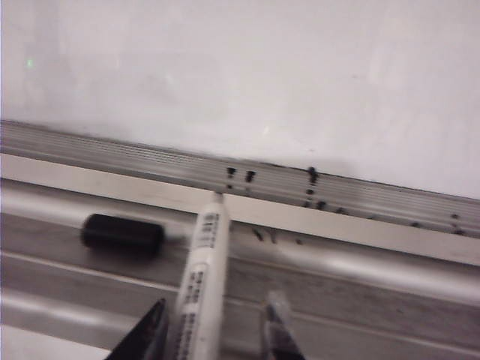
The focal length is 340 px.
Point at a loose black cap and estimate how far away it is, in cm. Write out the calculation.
Location: (123, 232)
Endpoints: (81, 229), (164, 242)
Apparent span = sqrt((164 - 81)**2 + (242 - 229)**2) = 84 px
Physical span ~ 3.6 cm
Distance = focal length * physical span / apparent span = 340 * 3.6 / 84 = 14.6 cm
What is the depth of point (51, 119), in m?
0.165
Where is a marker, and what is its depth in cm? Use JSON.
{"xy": [201, 289], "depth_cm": 9.8}
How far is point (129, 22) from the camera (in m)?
0.135
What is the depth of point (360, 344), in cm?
12.4
